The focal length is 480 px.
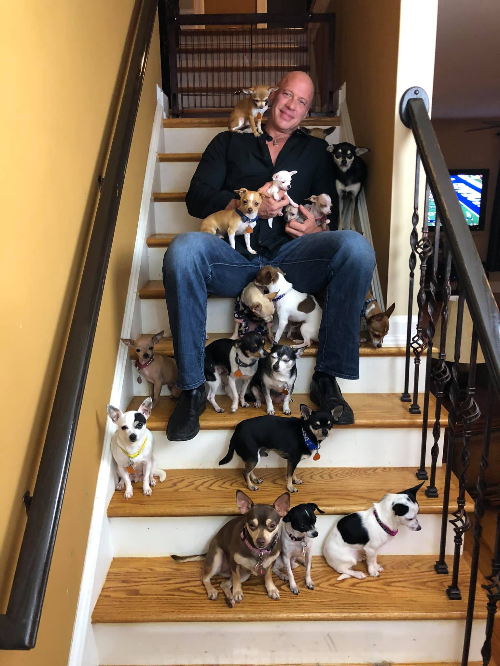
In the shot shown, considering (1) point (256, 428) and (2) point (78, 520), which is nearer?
(2) point (78, 520)

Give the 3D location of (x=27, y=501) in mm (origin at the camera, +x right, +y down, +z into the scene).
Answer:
(-485, 368, 1057)

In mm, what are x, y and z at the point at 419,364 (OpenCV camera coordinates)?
(633, 117, 1806)

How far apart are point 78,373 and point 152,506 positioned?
609mm

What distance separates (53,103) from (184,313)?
73 cm

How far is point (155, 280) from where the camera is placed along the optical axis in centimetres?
237

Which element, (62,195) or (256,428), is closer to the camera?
(62,195)

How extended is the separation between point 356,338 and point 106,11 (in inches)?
59.7

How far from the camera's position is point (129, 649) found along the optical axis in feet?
4.75

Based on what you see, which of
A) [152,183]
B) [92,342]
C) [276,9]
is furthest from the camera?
[276,9]

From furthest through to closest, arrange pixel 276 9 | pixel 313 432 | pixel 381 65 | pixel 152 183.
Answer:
1. pixel 276 9
2. pixel 152 183
3. pixel 381 65
4. pixel 313 432

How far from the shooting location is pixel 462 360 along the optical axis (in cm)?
308

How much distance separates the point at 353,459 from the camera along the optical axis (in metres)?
1.79

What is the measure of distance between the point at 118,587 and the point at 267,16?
3.06 metres

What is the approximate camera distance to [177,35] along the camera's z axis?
3.12 metres

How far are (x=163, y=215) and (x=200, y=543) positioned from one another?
5.29ft

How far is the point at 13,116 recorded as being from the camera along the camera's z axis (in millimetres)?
1042

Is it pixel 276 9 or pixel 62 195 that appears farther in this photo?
pixel 276 9

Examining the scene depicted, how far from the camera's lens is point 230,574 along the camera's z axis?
1.52 m

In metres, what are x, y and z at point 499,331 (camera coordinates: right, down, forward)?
(0.62, 0.00, 1.20)

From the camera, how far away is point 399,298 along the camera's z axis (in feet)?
6.62

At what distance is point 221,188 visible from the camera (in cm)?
224

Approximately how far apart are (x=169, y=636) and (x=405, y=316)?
4.70ft
